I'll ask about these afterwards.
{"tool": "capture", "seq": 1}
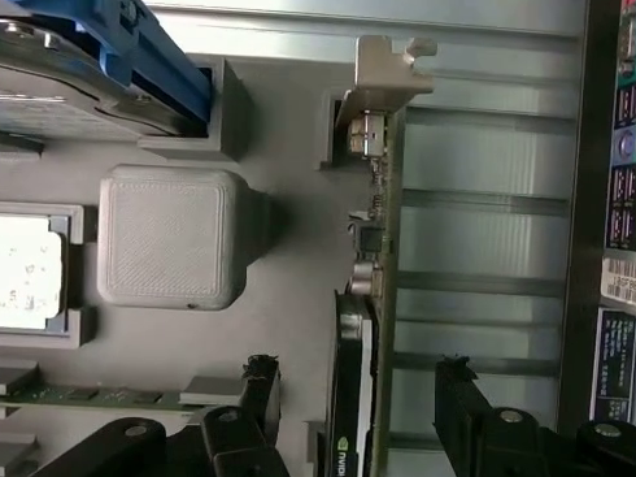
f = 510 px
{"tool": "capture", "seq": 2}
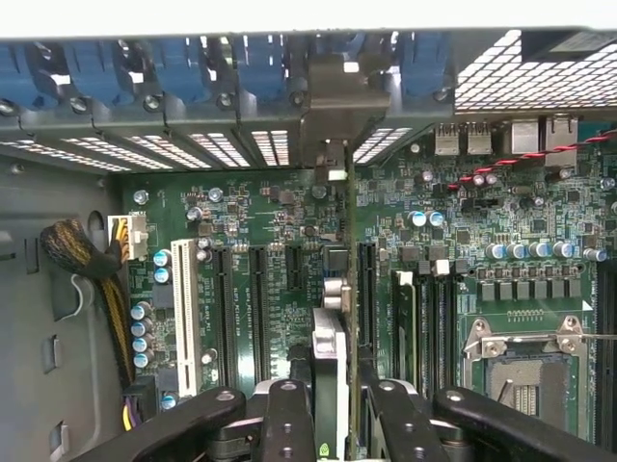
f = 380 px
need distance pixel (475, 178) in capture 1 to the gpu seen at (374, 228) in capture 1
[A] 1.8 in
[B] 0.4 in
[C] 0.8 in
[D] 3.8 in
D

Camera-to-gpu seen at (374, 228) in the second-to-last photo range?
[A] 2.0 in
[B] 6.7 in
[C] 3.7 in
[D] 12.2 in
B

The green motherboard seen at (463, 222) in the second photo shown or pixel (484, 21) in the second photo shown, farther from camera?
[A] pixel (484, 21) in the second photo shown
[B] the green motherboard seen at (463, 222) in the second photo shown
B

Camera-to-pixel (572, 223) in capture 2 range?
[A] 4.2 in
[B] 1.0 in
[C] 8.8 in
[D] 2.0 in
C

